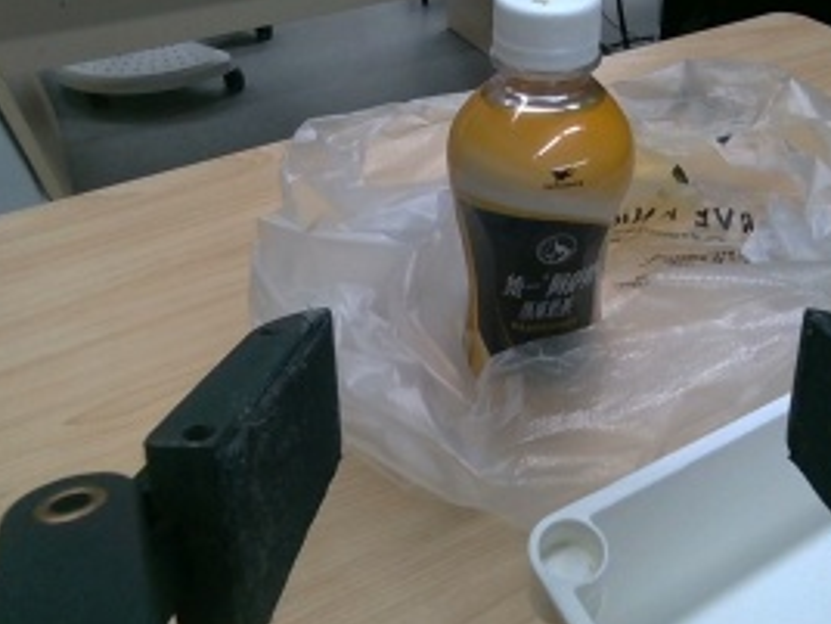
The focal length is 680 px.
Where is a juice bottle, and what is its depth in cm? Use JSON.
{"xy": [541, 144], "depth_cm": 19.2}
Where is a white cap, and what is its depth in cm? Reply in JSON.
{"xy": [544, 7], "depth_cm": 17.7}
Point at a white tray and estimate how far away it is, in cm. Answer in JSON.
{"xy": [708, 582], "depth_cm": 22.6}
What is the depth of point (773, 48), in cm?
56.7
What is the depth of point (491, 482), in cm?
17.1
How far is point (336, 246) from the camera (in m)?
0.227
